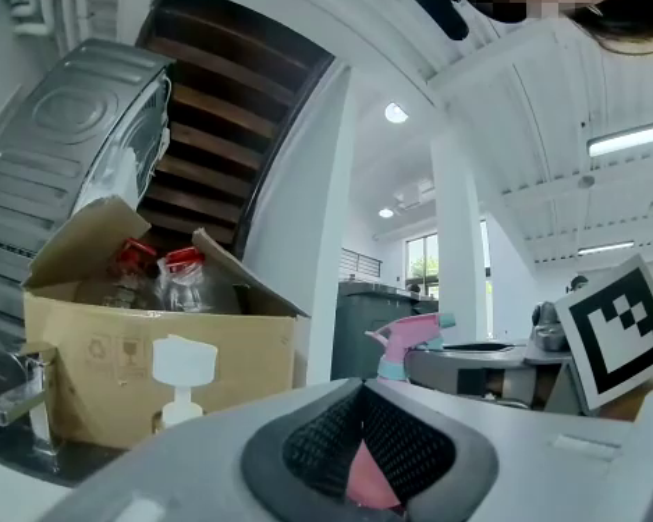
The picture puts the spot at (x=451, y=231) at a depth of 1.19 meters.
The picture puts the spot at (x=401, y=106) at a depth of 1.31 meters.
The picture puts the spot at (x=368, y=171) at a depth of 5.52 meters.
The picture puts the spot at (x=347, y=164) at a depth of 0.90 meters.
